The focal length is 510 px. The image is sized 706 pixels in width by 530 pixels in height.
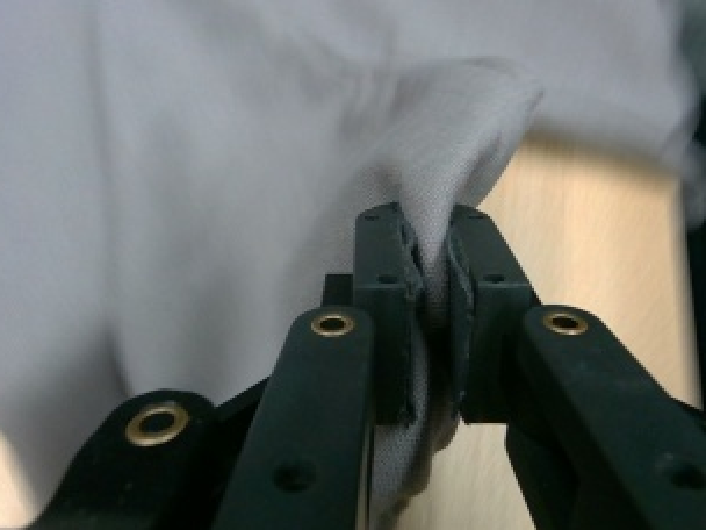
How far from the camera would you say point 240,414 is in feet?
0.237

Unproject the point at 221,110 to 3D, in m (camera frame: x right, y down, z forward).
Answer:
(-0.051, -0.061, 0.201)

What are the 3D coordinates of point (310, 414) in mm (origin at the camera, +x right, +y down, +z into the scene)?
(-5, 18, 61)

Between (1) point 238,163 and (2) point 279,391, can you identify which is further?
(1) point 238,163

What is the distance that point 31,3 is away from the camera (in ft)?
0.662

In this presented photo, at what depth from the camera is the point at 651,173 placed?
213 millimetres

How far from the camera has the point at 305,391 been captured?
65 millimetres

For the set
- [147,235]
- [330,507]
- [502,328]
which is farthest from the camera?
[147,235]

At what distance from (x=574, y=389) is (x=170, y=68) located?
195 millimetres

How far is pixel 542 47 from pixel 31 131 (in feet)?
0.704

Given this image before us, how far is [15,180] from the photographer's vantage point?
0.184 meters

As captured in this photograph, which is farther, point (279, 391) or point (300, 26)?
point (300, 26)

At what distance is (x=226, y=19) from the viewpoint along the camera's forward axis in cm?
21.0

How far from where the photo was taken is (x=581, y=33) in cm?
22.8

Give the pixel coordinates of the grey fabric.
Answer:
[451, 131]

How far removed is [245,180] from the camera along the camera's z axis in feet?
0.634

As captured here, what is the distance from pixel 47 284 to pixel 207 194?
0.198 feet
